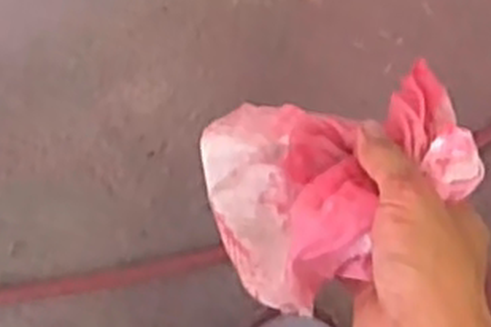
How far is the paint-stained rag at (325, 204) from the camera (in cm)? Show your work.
Endpoints: (219, 238), (453, 108)
Physical size ≈ 15.0 cm
Size in pixels = √((453 − 219)² + (238 − 108)²) = 268 px
Focal length ≈ 900 px
Distance = focal length × physical size ÷ size in pixels = 900 × 15.0 ÷ 268 = 50.4 cm
